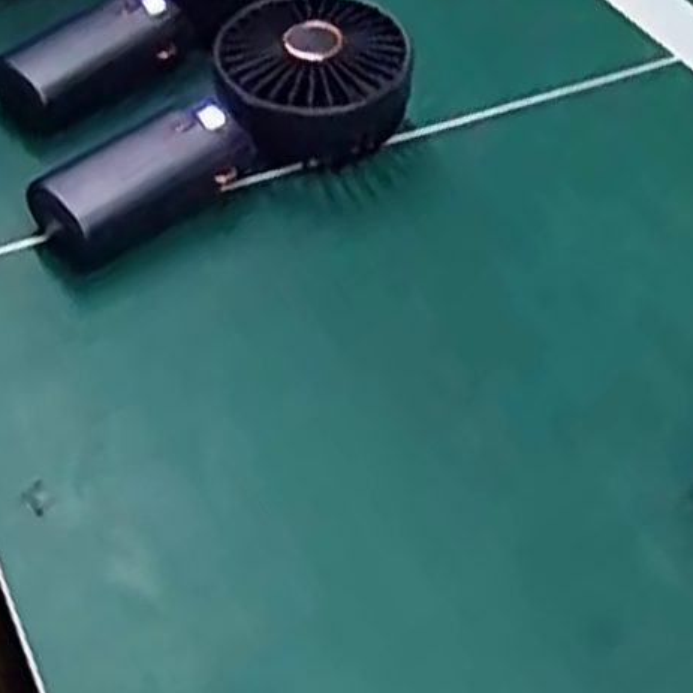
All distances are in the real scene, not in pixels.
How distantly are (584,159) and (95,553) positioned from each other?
0.294 m

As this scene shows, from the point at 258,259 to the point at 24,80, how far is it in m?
0.169

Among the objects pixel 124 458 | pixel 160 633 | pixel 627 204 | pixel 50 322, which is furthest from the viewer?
pixel 627 204

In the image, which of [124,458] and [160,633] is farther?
[124,458]

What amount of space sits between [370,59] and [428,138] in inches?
1.97

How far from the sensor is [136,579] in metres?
0.397

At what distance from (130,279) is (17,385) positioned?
0.070 meters

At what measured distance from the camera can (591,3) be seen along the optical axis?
702 mm

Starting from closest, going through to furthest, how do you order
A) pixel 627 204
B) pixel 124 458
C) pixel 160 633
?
pixel 160 633, pixel 124 458, pixel 627 204

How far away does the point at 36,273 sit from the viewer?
494mm

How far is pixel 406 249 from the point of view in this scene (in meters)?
0.505

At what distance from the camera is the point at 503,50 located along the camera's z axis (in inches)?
26.68

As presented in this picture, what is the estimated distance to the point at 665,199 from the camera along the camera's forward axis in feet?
1.793

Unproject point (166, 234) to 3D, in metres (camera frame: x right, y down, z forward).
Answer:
(-0.077, -0.048, 0.508)

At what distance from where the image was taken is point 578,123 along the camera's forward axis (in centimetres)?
58.3

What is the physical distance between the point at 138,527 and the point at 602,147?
29.3 cm

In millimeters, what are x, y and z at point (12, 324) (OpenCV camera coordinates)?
(-133, -9, 471)

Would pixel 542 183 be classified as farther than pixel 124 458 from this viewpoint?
Yes

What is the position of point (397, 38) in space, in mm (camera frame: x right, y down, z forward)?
(23, -141, 545)

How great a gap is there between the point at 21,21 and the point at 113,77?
0.071 meters

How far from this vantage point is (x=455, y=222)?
52.2 centimetres

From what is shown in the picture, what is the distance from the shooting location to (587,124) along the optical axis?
58.2cm

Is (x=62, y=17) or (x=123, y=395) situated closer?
(x=123, y=395)
